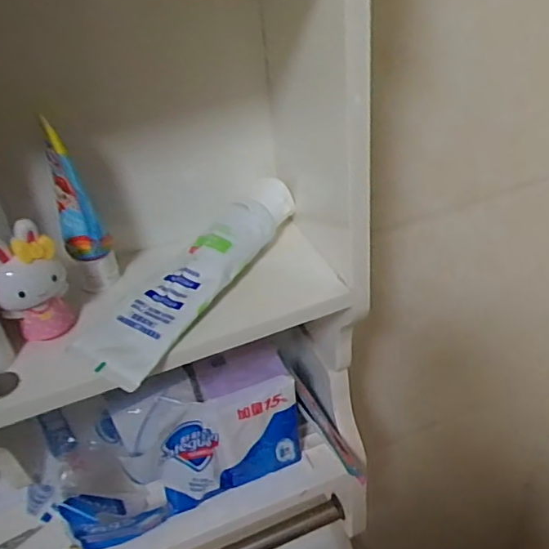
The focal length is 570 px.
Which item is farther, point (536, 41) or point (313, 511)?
point (313, 511)

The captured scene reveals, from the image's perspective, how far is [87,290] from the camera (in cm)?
35.6

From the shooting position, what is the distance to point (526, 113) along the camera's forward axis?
475 millimetres

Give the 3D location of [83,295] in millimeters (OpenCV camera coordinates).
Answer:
(-120, 13, 354)

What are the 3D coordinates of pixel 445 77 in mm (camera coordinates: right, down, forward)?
(132, -152, 437)

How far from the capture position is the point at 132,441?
41.4 centimetres

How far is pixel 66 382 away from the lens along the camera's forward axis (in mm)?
329

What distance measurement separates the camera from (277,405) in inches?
16.10

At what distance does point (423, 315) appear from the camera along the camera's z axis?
0.610 meters

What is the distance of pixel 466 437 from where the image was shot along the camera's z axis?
85.5cm

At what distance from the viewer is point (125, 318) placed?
1.039 ft

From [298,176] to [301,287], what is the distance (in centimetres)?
8.2

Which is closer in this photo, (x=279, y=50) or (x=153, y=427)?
(x=279, y=50)

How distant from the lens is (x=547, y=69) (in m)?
0.457

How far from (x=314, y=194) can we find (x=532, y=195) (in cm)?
27.0

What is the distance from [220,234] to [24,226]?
111 mm

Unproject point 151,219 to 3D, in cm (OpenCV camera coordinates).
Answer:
(-7.8, -3.5, 35.7)

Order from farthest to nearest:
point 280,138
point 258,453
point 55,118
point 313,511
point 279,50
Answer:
1. point 313,511
2. point 258,453
3. point 280,138
4. point 279,50
5. point 55,118

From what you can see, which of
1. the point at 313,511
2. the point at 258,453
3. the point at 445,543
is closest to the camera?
the point at 258,453

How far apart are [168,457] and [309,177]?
9.01 inches

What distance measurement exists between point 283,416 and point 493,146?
28.6 centimetres

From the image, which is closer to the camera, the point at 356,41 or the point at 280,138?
the point at 356,41

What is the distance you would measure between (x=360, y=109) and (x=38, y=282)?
197 millimetres
